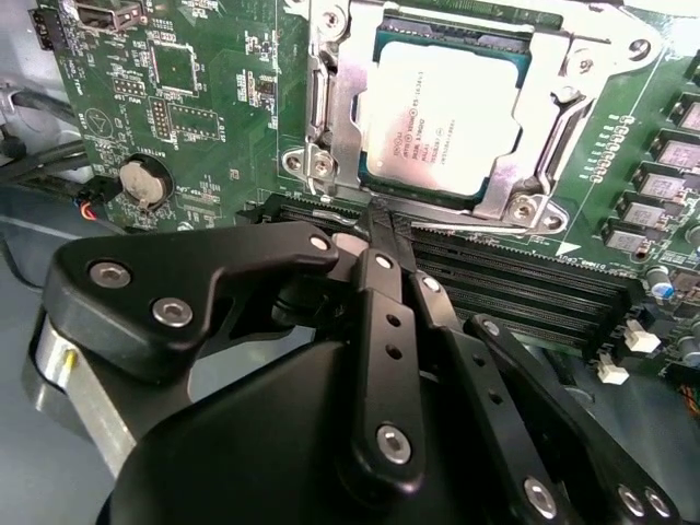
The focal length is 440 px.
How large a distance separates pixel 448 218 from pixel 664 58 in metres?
0.074

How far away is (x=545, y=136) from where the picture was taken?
0.416 ft

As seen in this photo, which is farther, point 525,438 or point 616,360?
point 616,360

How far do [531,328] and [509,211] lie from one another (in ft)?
0.199

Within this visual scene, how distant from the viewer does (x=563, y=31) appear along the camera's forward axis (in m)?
0.111

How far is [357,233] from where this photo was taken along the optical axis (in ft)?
0.450

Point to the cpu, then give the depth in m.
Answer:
(447,109), 0.127 m

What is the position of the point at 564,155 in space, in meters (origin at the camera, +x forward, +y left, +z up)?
(0.130, -0.065, 0.032)

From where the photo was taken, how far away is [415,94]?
12.7 centimetres

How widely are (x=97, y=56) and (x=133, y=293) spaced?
12.9cm

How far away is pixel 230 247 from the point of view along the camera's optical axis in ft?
0.303

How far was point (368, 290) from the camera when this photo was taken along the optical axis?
10.0 cm

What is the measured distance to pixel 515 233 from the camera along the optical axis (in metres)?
0.152

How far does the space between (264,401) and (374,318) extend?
31 millimetres

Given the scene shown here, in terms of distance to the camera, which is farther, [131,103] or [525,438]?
[131,103]

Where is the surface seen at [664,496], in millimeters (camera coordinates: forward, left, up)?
(84, -62, -46)

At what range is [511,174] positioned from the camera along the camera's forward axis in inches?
5.35

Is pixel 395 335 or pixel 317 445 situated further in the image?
pixel 395 335
